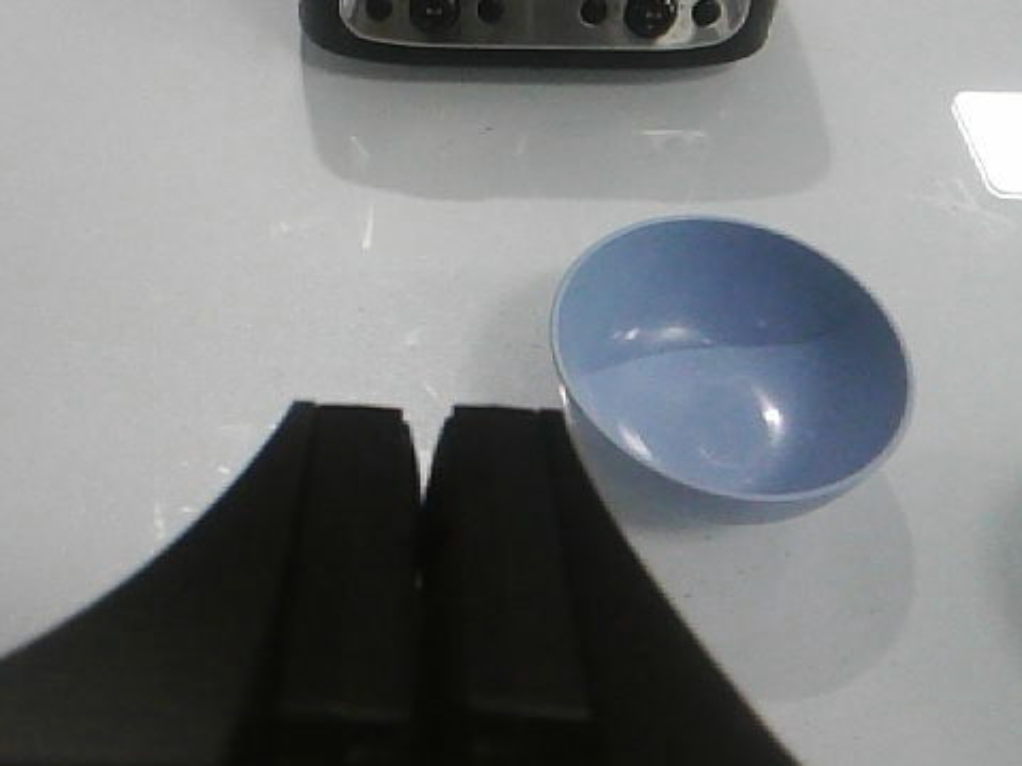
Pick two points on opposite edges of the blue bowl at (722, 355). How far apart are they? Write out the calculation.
Physical span ~ 13.2 cm
Edges: (560, 290), (895, 436)
Apparent span = sqrt((895 - 560)**2 + (436 - 290)**2) = 365 px
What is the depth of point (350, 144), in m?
0.56
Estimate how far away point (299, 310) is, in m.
0.48
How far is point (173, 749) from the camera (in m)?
0.06
